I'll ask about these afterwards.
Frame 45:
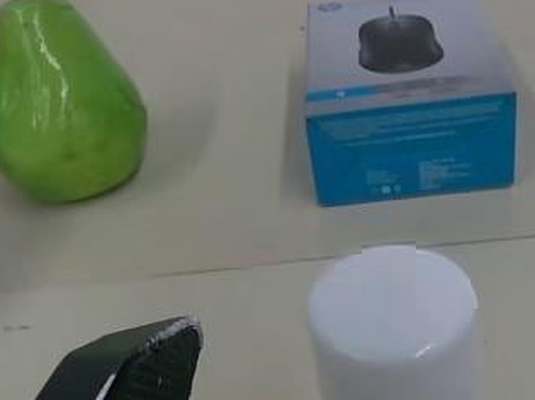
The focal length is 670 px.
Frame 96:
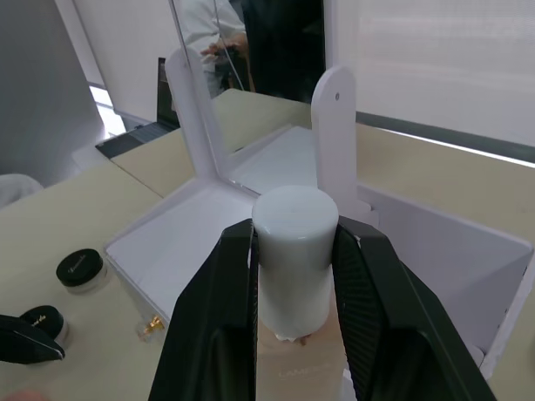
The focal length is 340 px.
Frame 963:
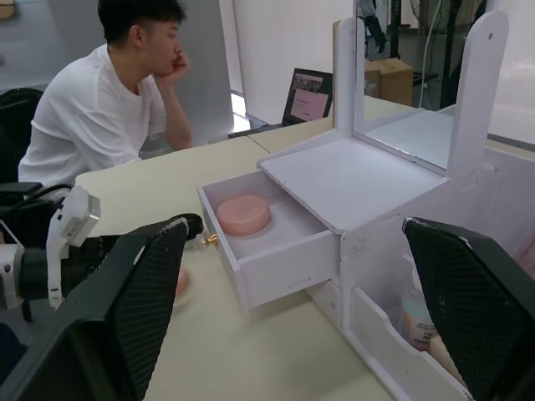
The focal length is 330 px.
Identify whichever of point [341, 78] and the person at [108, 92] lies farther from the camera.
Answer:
person at [108, 92]
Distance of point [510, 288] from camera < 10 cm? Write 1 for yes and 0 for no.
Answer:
1
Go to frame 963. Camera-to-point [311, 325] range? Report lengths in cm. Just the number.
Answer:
31.6
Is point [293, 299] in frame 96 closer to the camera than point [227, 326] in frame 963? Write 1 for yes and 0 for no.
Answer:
1
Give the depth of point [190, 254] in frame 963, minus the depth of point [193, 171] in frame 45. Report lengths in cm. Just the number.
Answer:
9.5
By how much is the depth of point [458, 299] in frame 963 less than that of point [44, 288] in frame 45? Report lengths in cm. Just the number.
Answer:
20.6
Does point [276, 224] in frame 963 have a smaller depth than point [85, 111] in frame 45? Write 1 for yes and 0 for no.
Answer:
0
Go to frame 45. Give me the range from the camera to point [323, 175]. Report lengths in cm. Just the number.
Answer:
27.8
